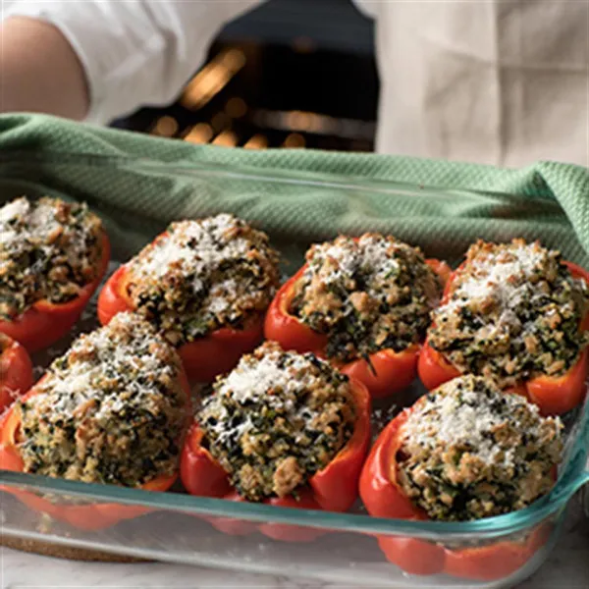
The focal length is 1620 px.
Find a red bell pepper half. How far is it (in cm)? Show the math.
Pixel: (419, 549)
Opposite edges: (362, 470), (500, 578)
Size in the image = √((500 − 362)² + (578 − 470)²) = 175 px
Actual size ≈ 7.2 cm
Distance from the camera = focal length × actual size / size in the image = 1620 × 7.2 / 175 = 66.7 cm
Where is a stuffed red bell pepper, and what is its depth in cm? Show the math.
Pixel: (462, 474)
Opposite edges: (396, 562), (521, 398)
Size in the image = √((521 − 396)² + (562 − 398)²) = 206 px
Actual size ≈ 8.7 cm
Distance from the camera = focal length × actual size / size in the image = 1620 × 8.7 / 206 = 68.4 cm
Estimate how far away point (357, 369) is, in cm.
77.7
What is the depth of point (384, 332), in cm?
78.1
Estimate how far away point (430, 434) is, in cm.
69.1
